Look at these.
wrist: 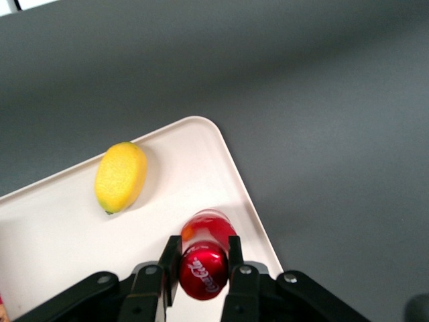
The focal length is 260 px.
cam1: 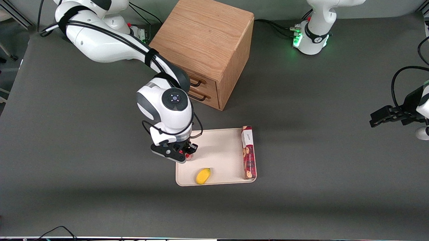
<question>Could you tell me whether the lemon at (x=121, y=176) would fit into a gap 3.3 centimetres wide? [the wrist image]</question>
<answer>No.</answer>
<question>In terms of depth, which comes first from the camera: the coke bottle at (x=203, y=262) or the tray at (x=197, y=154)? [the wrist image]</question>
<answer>The coke bottle.</answer>
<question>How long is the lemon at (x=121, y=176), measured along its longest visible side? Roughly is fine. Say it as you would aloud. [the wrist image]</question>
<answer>Eight centimetres.</answer>
